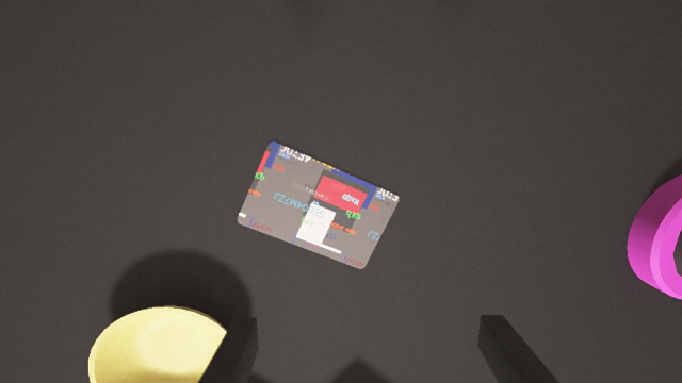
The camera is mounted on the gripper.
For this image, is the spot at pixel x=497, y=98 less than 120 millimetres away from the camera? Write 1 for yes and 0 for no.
0
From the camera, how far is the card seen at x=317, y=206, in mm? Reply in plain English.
The depth is 213 millimetres.
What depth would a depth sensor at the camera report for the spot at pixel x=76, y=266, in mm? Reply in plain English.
Somewhere near 206 millimetres.
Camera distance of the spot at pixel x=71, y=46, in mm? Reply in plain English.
About 176 millimetres.
